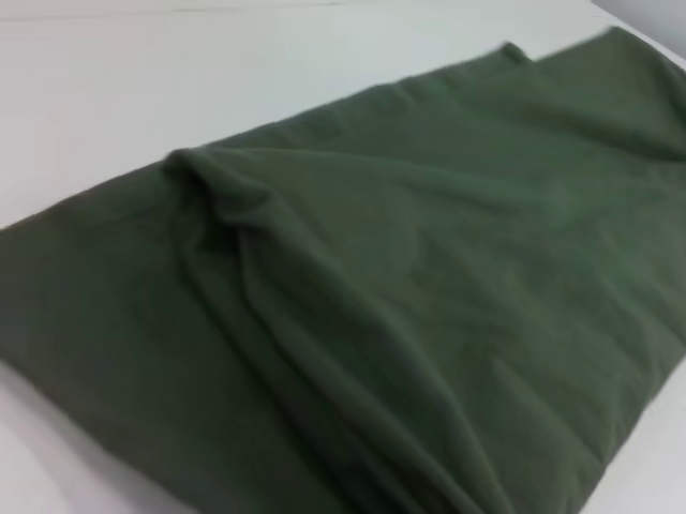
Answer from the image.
| the spot at (353,180) camera depth | 35.7 centimetres |
| the spot at (682,165) camera distance | 52.7 centimetres |
| camera depth of the spot at (333,148) | 38.0 centimetres |
| front-most of the spot at (421,104), the spot at (343,139) | the spot at (343,139) |
| the spot at (537,311) depth from viewpoint | 32.4 centimetres |
| estimated depth of the spot at (45,258) | 25.4 centimetres |
| real distance the spot at (682,165) to the spot at (333,148) | 31.4 centimetres |
